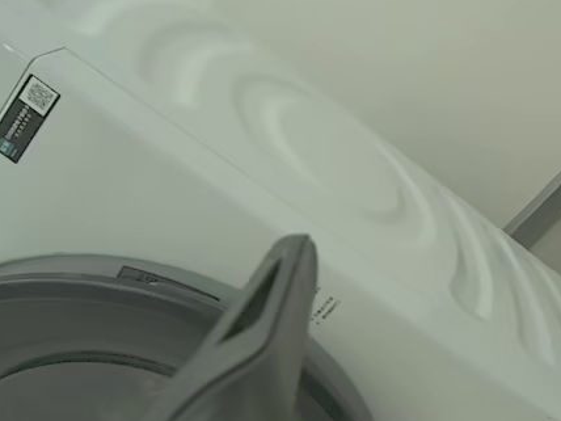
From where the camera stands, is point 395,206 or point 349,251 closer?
point 349,251

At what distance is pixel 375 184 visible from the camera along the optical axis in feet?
2.210

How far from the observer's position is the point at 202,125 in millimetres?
517

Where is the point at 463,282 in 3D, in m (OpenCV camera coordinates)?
(0.177, 0.071, 0.615)

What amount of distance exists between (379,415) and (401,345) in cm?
6.9

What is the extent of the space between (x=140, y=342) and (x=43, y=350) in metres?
0.077

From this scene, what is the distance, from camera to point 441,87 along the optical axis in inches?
38.71

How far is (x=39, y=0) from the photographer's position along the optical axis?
20.04 inches

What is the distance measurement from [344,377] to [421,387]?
0.214 feet

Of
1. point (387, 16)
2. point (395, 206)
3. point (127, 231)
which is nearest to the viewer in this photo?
point (127, 231)

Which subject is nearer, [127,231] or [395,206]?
[127,231]

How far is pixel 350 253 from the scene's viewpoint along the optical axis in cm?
50.7

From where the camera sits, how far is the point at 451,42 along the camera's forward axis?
94.9 cm

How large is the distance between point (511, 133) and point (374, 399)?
2.091ft

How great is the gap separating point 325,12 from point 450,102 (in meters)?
0.238

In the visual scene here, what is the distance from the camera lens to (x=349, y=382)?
1.670 ft

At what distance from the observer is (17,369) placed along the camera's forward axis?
55.7cm

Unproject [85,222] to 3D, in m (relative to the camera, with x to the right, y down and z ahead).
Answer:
(-0.129, 0.007, 0.478)

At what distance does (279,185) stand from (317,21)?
1.651 feet

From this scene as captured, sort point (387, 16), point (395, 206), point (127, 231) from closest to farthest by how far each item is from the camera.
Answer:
point (127, 231) → point (395, 206) → point (387, 16)

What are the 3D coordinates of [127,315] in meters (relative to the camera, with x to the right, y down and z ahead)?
(-0.106, 0.074, 0.497)

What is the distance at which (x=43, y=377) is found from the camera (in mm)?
576
